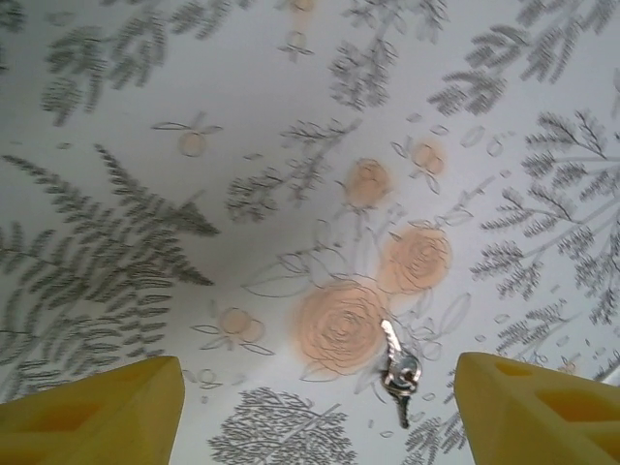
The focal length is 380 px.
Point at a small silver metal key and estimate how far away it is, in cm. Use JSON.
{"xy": [398, 373], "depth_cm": 16.0}
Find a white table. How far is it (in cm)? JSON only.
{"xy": [145, 243], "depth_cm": 13.3}
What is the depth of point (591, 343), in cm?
17.9
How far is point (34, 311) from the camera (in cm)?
12.9
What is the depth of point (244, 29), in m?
0.129
